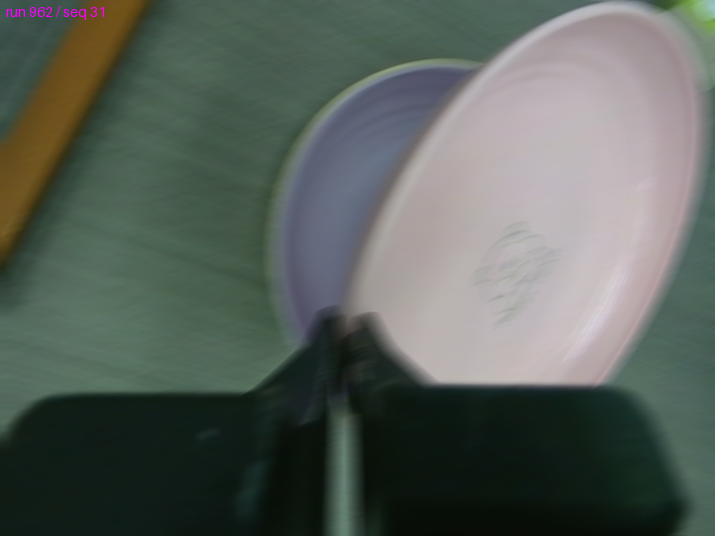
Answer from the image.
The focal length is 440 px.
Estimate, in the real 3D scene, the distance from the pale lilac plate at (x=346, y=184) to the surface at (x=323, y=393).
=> 18.6 centimetres.
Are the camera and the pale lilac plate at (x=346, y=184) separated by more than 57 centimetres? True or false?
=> False.
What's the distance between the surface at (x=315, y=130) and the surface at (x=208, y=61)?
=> 8.2 centimetres.
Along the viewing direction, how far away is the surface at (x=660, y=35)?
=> 14.8 centimetres.
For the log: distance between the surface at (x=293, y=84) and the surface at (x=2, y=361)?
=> 20.4 centimetres.
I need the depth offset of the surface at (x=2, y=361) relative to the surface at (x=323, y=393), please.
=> 12.8 centimetres.
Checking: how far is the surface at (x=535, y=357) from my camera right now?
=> 22.3 centimetres.
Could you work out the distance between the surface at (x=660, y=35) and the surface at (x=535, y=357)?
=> 14.7 centimetres.
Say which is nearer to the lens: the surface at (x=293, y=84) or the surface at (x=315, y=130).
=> The surface at (x=315, y=130).
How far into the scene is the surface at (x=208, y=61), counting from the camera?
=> 23.3 centimetres.
